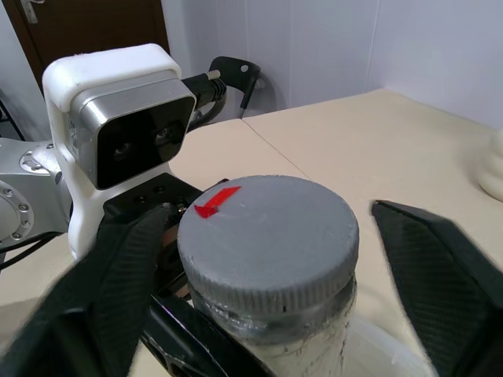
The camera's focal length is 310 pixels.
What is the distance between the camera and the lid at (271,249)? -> Looks like 0.074 m.
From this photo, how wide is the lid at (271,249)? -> I'd estimate 0.047 m.
